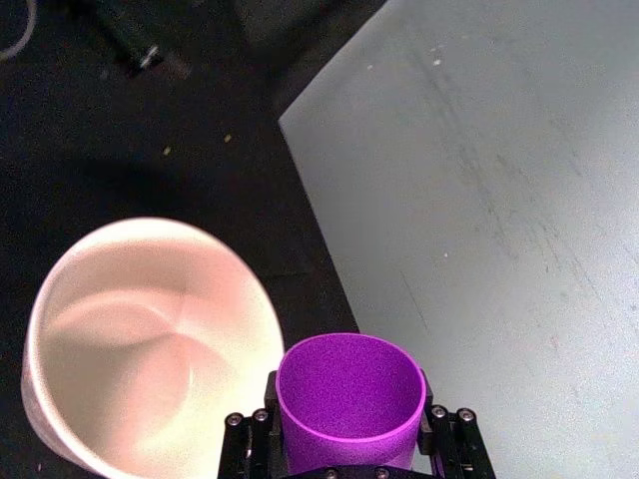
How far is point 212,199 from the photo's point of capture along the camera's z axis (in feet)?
1.238

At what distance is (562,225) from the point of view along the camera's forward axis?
1.968ft

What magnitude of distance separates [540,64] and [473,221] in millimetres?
270

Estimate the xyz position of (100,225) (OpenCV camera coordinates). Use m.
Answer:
(-0.154, -0.011, 0.275)

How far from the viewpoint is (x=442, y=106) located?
2.346ft

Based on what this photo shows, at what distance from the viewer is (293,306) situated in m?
0.395

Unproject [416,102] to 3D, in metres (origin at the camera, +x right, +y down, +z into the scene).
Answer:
(0.186, -0.262, 0.745)

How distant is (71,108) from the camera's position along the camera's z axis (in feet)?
0.992

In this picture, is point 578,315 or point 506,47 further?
point 506,47

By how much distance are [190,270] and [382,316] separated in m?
0.583

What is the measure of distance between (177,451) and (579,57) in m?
0.728

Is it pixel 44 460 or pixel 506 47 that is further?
pixel 506 47

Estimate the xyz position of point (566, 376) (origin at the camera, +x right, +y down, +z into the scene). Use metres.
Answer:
(0.376, 0.208, 0.592)

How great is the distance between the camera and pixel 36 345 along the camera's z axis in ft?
0.479

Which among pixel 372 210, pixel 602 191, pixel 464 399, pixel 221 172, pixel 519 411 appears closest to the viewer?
pixel 221 172

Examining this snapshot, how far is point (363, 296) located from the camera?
803mm

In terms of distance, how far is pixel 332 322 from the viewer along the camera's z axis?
1.404 feet

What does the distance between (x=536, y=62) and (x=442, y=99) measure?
15.5cm

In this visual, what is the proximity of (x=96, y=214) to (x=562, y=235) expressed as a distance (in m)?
0.622

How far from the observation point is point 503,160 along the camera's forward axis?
0.652m

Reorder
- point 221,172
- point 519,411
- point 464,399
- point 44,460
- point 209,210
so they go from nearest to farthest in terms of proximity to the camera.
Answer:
point 44,460, point 209,210, point 221,172, point 519,411, point 464,399

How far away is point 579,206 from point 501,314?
206 millimetres

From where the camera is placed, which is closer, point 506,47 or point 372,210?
point 506,47
